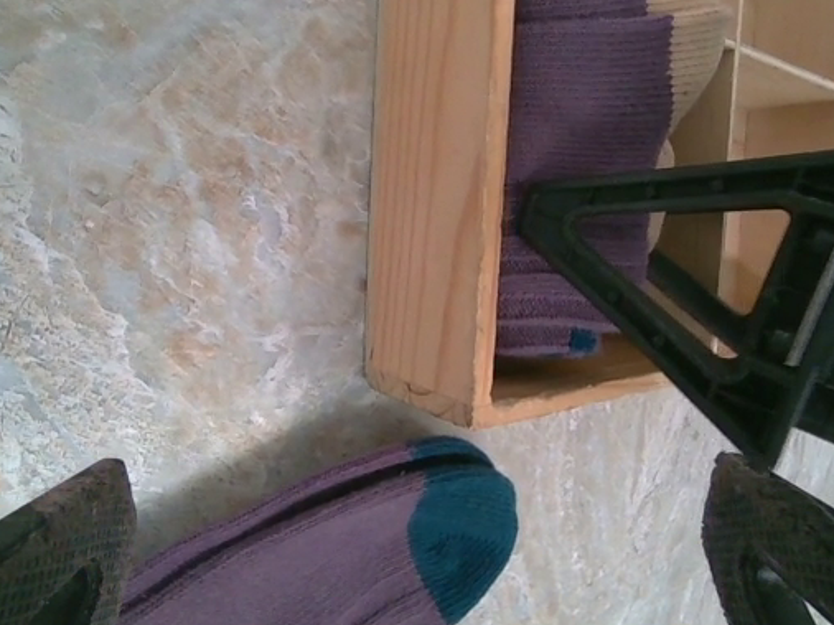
> Verify: TCP axis passes within 3 cm of the roll at (579, 119).
No
> Along the gripper's forward direction, how far do the fingertips have left to the roll at (579, 119) in centimetres?
9.5
